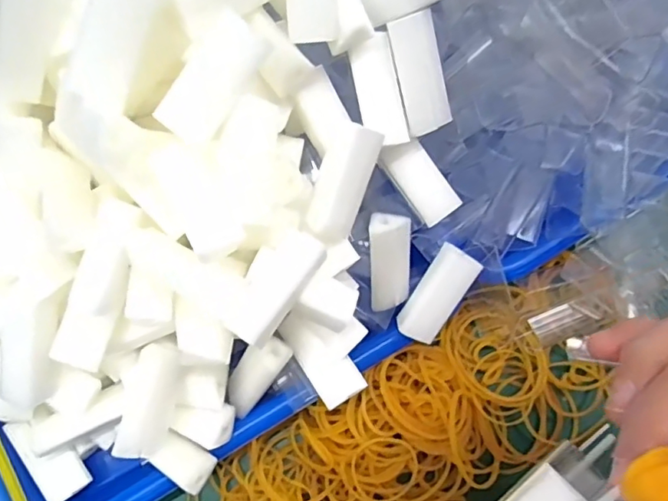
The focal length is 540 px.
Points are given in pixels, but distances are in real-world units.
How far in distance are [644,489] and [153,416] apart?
175mm

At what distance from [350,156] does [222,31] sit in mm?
63

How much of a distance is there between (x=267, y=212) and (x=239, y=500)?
14.7 centimetres

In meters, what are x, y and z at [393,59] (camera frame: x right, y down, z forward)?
(0.024, -0.076, 0.222)

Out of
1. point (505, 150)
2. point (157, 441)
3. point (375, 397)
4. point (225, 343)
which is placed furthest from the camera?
point (505, 150)

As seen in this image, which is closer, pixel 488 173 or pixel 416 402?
pixel 416 402

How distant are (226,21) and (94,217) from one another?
89 mm

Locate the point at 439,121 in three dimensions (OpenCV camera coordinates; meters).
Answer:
(0.044, -0.054, 0.231)

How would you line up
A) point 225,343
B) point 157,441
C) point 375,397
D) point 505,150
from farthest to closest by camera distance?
point 505,150, point 375,397, point 157,441, point 225,343

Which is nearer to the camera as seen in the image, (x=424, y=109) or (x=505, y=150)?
(x=424, y=109)

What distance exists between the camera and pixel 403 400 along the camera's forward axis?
25.6 centimetres

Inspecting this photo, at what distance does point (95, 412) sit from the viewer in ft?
0.783

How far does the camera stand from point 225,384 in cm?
23.4

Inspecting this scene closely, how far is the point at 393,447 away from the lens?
0.248 metres

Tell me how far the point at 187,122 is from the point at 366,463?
17.2 cm

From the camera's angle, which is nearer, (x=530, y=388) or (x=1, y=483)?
(x=1, y=483)

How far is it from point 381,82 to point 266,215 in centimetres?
7.3

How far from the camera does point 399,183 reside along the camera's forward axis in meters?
0.241

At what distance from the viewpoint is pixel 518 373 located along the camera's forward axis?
0.285 m

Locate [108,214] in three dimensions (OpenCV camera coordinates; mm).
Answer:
(-88, -14, 209)

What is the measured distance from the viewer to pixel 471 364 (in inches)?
11.07

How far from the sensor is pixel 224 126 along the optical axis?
0.640ft

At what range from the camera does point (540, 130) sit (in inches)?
10.61
